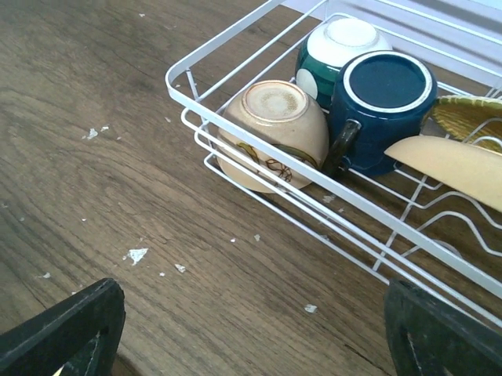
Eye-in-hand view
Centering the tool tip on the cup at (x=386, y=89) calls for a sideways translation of 4.3 inches right.
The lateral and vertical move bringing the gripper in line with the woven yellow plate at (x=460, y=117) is 7.7 inches right and 0.4 inches up.
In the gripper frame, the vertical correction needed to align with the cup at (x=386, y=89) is 1.5 inches up.
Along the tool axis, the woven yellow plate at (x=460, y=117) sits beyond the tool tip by 8.7 inches.
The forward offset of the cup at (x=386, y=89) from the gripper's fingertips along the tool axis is 7.6 inches.
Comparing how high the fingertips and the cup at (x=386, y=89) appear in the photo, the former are lower.
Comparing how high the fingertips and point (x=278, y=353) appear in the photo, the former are higher.
